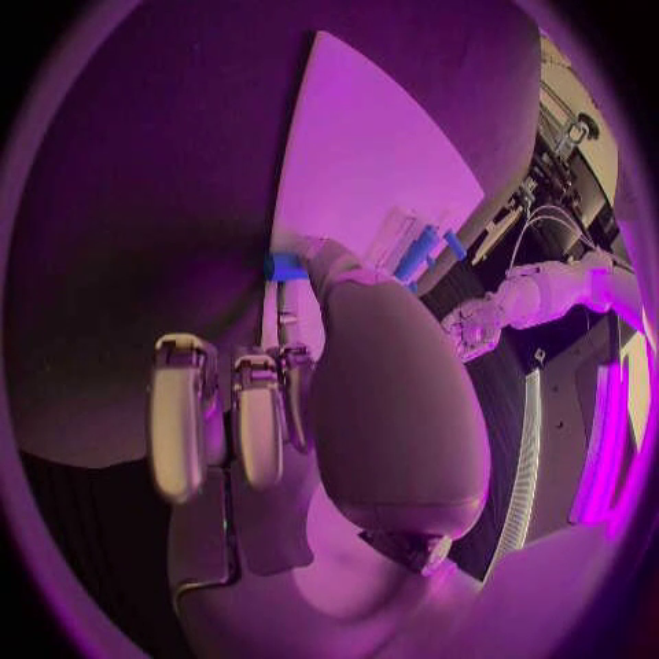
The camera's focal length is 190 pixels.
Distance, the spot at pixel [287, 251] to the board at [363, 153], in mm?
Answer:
About 72 mm apart.
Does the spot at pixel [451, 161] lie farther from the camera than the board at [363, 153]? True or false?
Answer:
true
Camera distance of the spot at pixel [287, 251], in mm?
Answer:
I'd say 123 mm.
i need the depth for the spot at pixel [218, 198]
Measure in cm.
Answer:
7.3 cm.
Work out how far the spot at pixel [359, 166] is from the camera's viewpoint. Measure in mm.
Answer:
The spot at pixel [359, 166] sits about 100 mm away.
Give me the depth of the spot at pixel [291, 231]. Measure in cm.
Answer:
About 11.4 cm.
